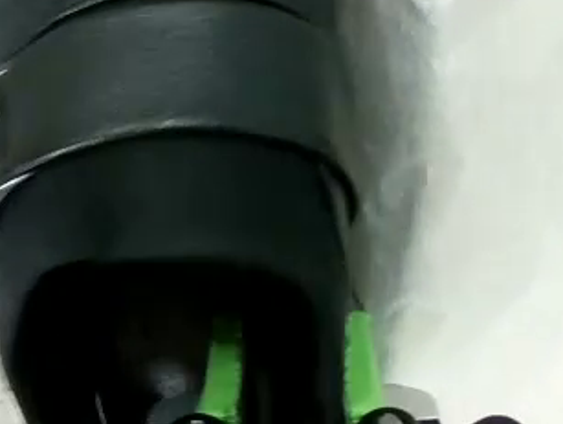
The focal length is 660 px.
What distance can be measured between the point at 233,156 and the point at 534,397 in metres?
0.174

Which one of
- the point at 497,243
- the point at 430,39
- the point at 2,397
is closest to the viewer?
the point at 430,39

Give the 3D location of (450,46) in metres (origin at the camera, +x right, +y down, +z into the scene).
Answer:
(0.033, -0.032, 0.124)

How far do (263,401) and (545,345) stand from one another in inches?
5.09

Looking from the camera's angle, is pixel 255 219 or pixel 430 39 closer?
pixel 255 219

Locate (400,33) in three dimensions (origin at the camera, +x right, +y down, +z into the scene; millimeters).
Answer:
(23, -34, 123)

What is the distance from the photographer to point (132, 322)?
0.118m

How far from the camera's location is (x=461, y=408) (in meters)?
0.190

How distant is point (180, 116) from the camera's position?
8.9cm

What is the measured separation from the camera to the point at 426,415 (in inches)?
4.45

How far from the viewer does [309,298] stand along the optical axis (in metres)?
0.100

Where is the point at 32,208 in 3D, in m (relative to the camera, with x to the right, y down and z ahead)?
(-0.035, 0.000, 0.090)

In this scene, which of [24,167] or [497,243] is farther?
[497,243]

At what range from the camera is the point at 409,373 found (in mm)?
166

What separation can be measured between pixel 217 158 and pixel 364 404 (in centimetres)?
5.0

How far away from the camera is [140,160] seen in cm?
8.8

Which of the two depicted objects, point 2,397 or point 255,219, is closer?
point 255,219

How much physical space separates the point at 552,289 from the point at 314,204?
0.402ft

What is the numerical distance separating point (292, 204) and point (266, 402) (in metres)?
0.039

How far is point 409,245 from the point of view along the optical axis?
145 millimetres

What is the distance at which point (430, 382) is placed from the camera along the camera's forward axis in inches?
6.83

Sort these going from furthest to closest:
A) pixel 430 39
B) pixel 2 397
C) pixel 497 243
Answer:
1. pixel 2 397
2. pixel 497 243
3. pixel 430 39

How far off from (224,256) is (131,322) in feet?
0.117
